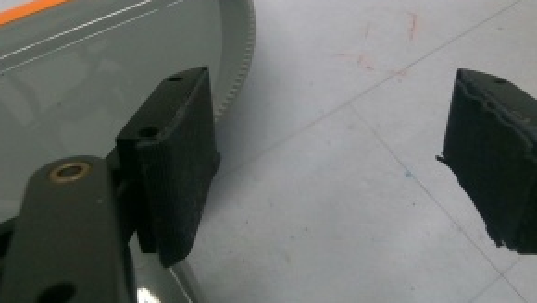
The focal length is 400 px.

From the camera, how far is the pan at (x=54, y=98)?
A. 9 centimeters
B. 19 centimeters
B
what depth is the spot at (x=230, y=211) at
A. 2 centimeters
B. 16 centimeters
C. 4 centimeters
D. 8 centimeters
B
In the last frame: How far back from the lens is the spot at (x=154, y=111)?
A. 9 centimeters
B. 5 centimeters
A
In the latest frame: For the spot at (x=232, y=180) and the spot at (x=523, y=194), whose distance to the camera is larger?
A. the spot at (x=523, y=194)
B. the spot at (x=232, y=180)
B
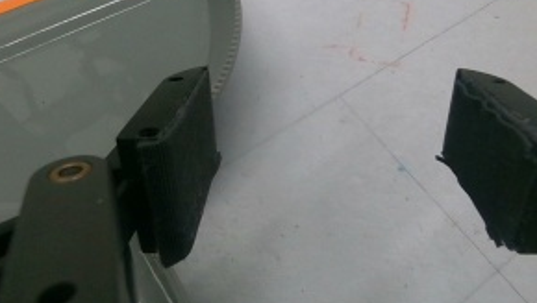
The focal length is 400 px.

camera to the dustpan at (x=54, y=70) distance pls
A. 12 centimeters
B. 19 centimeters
B
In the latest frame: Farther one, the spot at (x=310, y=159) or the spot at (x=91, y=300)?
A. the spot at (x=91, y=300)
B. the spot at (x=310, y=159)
B
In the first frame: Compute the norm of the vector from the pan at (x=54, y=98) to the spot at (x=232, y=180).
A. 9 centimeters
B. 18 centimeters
A
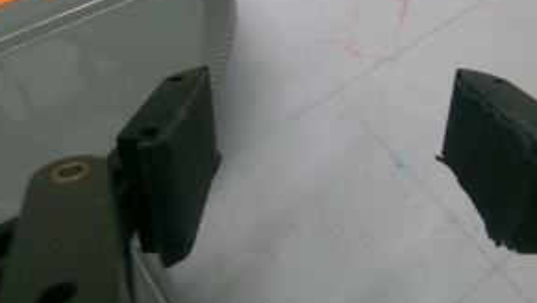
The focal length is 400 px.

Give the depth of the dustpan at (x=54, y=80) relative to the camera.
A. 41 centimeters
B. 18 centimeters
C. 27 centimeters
B
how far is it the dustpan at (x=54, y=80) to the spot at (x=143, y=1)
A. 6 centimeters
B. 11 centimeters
A
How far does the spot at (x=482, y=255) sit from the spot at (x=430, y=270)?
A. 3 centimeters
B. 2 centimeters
B
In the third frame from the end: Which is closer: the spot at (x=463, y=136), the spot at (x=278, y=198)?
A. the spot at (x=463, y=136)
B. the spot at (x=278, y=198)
A
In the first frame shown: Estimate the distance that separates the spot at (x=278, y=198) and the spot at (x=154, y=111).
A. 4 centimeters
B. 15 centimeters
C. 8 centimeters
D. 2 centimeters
C
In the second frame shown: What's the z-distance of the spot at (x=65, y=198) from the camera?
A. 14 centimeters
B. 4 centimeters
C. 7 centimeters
C
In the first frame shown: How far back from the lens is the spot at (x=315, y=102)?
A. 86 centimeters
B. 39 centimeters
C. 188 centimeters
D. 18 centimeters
D
